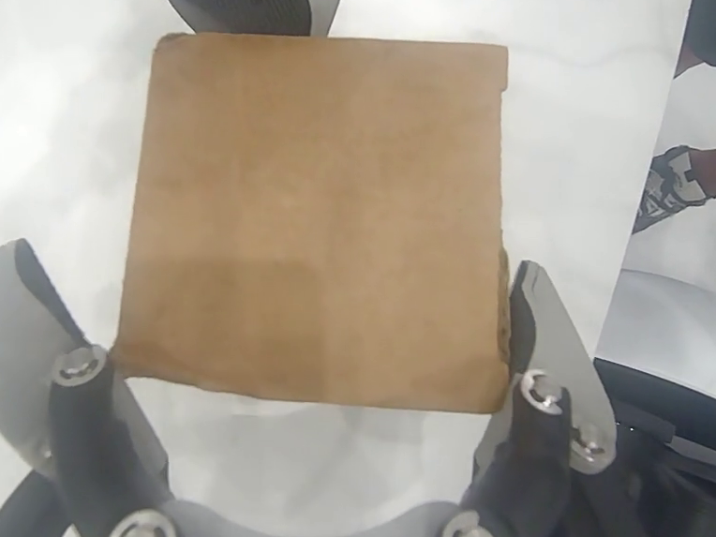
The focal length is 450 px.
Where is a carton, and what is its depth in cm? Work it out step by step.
Position in the image: (313, 206)
Opposite edges: (133, 207), (500, 230)
Apparent size = sqrt((500 - 133)^2 + (230 - 207)^2) = 368 px
True size: about 8.1 cm
Distance from the camera = focal length * true size / apparent size = 450 * 8.1 / 368 = 9.9 cm
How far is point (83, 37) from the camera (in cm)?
18.3
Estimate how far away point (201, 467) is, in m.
0.163
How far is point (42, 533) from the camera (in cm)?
7.2
